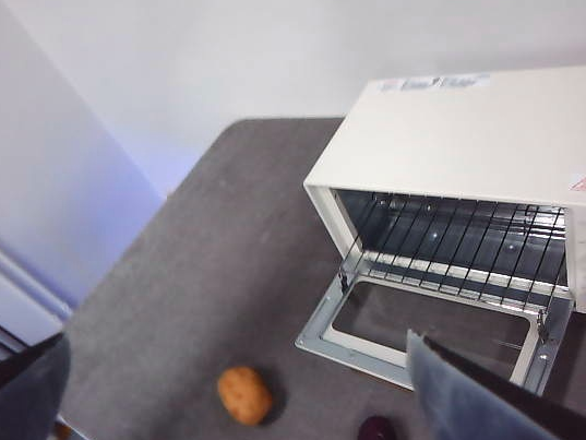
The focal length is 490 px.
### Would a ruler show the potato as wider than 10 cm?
No

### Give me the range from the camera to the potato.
63.6 cm

